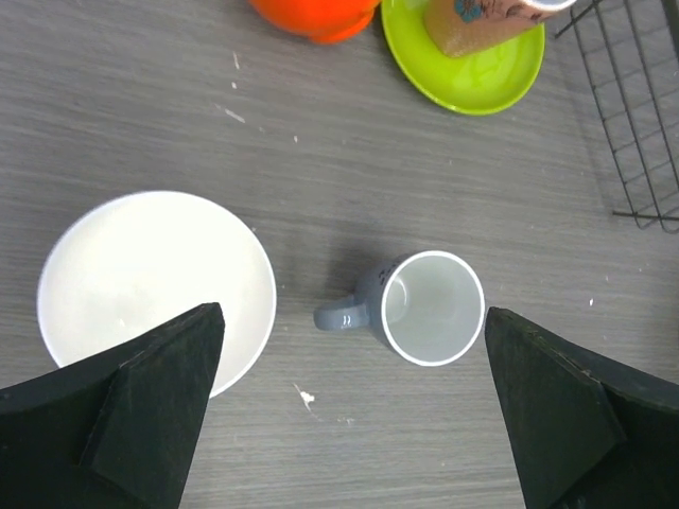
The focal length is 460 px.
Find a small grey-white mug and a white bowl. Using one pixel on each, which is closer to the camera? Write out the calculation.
Small grey-white mug: pixel (418, 301), depth ≈ 33.5 cm
White bowl: pixel (159, 255), depth ≈ 27.9 cm
Comparison: 27.9 < 33.5
Closer: white bowl
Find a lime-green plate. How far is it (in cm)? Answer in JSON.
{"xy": [474, 84], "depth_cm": 38.1}
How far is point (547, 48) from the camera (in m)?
0.413
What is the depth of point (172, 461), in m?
0.109
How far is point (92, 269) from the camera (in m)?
0.247
